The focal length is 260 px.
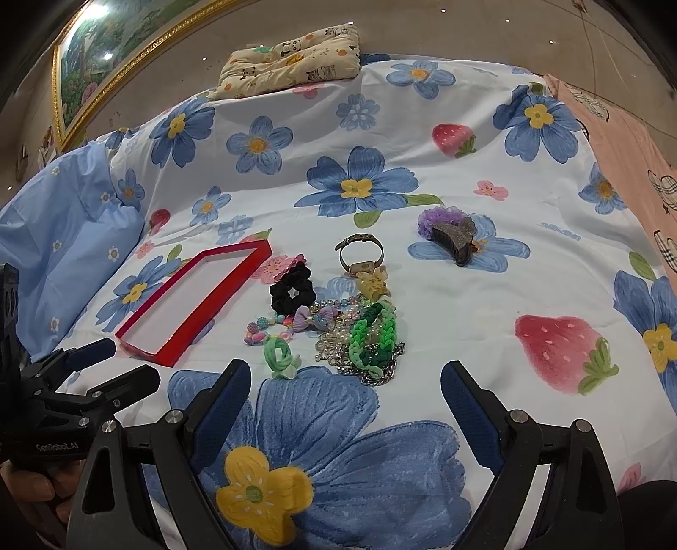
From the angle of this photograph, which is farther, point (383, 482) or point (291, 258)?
point (291, 258)

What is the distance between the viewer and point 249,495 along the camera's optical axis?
0.446ft

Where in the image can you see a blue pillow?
(64, 237)

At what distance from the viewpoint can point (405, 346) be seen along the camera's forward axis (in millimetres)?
236

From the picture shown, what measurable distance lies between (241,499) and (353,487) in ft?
0.275

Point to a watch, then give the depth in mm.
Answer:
(362, 256), 380 mm

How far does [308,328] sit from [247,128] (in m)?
0.598

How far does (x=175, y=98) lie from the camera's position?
2.094 feet

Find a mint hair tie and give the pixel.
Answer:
(279, 353)

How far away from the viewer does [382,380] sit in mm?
207

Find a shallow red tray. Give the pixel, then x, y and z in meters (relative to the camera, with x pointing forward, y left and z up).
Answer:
(186, 326), at (0.299, 0.209, -0.048)

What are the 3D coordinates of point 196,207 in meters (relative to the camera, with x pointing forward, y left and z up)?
(0.670, 0.444, 0.250)

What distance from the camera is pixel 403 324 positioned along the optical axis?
26.0 centimetres

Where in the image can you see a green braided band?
(377, 339)

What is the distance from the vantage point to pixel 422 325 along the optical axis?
0.828 ft

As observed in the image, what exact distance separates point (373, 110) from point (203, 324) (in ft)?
2.025

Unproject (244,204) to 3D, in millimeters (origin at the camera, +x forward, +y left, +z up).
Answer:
(636, 265, 228)

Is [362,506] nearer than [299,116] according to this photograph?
Yes

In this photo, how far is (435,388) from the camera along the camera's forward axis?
0.620 feet

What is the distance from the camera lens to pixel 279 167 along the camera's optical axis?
0.617 metres

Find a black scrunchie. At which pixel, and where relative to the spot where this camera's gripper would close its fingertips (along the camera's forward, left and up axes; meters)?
(292, 293), offset (0.201, 0.067, 0.032)

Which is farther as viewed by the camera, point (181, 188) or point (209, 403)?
point (181, 188)

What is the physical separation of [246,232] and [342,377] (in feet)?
1.534
